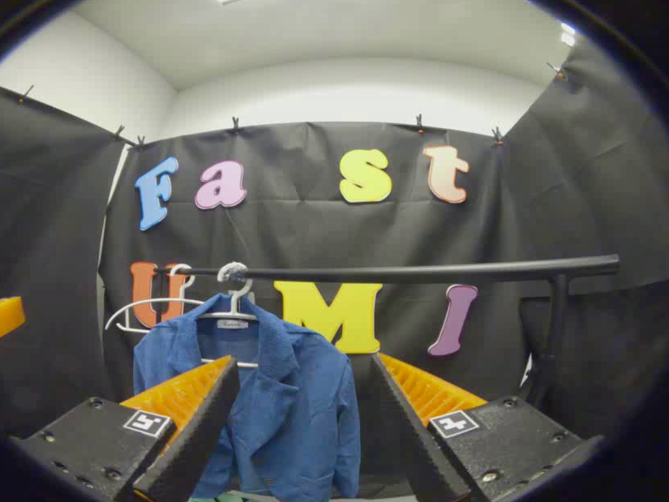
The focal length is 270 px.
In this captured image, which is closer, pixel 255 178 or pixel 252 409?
pixel 252 409

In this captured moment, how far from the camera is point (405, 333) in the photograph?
0.774m

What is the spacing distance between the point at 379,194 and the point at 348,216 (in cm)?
15.0

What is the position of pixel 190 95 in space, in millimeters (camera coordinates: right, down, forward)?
(-1114, -1463, 1498)

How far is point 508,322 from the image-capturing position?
2.474 ft

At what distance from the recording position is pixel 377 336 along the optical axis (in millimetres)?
775

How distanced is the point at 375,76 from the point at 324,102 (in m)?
0.542

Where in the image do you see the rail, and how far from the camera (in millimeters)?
(415, 271), 226 millimeters

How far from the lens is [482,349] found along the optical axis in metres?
0.742

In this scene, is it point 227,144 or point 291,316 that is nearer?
point 291,316

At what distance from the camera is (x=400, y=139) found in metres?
0.968

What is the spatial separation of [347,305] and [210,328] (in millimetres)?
490

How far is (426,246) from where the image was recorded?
33.23 inches

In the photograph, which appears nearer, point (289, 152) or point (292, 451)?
point (292, 451)

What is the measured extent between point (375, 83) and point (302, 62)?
664 mm

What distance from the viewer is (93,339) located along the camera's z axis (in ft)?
2.041

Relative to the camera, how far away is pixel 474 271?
19.3 centimetres

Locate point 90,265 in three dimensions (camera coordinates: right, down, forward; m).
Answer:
(-0.926, 0.056, 0.661)
